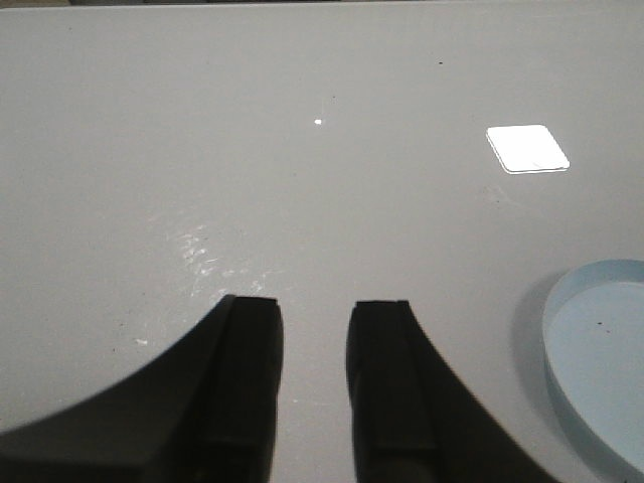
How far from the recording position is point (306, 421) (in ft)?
1.086

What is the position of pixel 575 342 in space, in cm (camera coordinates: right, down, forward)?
(19.0, 9.3, 37.6)

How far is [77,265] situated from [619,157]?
546 mm

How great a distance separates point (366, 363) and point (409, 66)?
0.613m

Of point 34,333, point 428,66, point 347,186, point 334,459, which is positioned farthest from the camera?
point 428,66

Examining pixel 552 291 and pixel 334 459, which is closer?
pixel 334 459

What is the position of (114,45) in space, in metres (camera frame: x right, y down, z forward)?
(-0.275, -0.228, 0.655)

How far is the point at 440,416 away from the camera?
0.077 meters

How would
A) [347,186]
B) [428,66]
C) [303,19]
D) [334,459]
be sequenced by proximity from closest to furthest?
[334,459]
[347,186]
[428,66]
[303,19]

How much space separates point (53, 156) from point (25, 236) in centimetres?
10.8

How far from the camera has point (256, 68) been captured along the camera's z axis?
63.3 cm

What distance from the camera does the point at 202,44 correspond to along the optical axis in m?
0.667

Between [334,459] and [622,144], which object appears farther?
[622,144]

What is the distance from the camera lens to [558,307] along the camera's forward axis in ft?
1.293

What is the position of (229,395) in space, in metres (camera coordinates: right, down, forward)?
(-0.015, 0.029, 0.081)

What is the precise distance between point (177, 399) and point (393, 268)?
35.8 cm

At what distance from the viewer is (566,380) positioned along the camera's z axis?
13.97 inches

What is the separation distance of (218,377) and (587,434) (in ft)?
1.100

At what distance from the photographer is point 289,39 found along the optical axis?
68.7 centimetres

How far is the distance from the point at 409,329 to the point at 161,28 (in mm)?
700

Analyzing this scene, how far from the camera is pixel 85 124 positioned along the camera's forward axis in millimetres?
540

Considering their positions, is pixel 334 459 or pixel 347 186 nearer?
pixel 334 459

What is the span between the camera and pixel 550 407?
34.4cm
